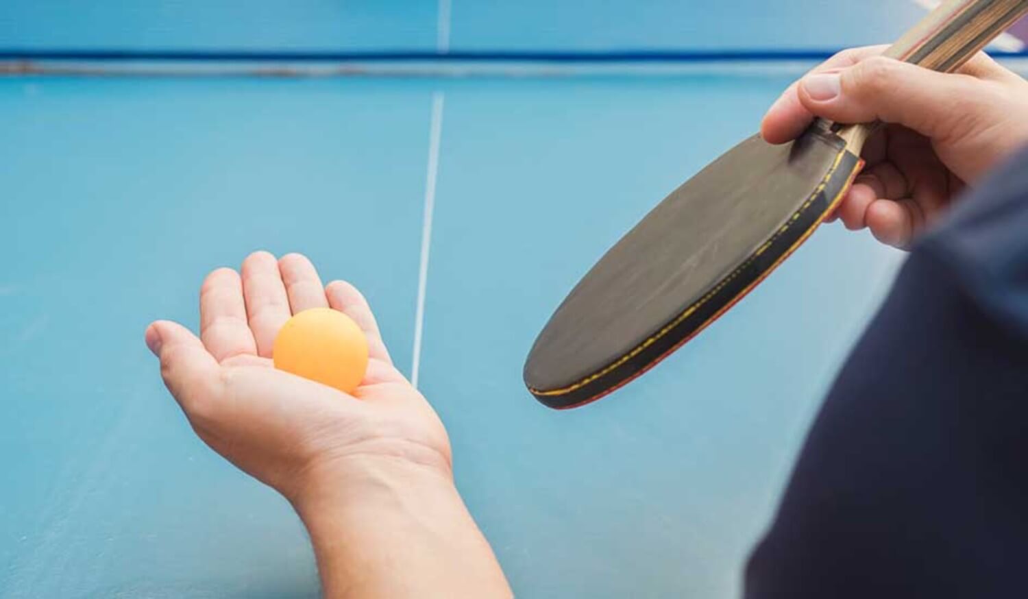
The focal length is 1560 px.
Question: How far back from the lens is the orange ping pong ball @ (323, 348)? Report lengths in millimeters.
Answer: 662 millimeters

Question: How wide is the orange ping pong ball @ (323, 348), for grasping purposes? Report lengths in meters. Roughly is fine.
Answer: 0.04 meters

